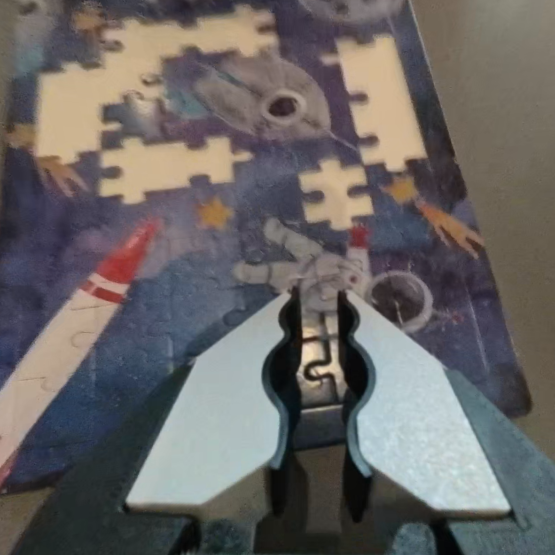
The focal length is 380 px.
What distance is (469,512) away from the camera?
0.055m

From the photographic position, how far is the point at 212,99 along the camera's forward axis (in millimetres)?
212

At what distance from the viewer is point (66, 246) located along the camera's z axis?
184 millimetres

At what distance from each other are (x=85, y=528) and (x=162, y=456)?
1.6cm

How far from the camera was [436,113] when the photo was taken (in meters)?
0.195

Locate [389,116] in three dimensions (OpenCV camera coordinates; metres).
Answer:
(0.058, -0.078, 0.197)

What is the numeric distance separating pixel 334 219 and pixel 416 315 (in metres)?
0.057

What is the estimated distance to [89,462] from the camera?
7.1cm

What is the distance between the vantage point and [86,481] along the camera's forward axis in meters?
0.067

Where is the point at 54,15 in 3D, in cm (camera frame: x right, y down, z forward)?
(-11.9, -13.9, 24.7)

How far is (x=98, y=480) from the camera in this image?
6.7 cm

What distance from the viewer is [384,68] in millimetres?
210

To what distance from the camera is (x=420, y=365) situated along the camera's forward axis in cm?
8.9

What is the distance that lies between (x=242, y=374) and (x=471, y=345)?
104 mm

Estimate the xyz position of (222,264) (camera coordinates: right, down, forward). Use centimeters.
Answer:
(-2.2, -0.3, 17.2)
